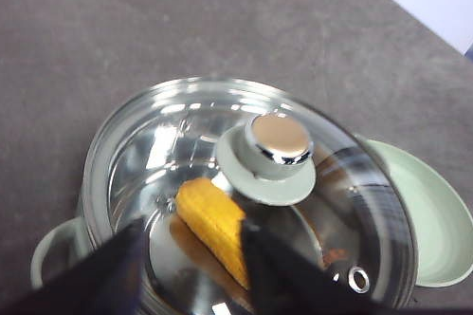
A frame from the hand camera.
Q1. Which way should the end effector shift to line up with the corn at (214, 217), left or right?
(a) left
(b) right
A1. b

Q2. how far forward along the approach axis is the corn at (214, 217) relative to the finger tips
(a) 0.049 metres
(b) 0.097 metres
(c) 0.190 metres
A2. c

